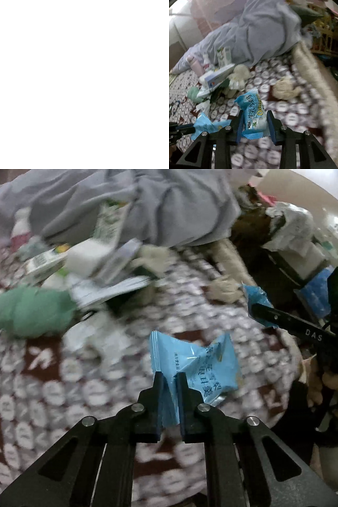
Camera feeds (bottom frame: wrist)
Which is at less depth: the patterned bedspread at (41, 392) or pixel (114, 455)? Pixel (114, 455), I think.
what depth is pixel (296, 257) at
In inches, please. It's about 35.2 in away.
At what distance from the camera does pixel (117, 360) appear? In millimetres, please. Maybe 188 mm.
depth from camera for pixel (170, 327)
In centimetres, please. I'd say 23.7 cm.
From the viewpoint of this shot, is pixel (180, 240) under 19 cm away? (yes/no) no
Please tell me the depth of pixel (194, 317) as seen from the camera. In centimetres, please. 26.1 cm.
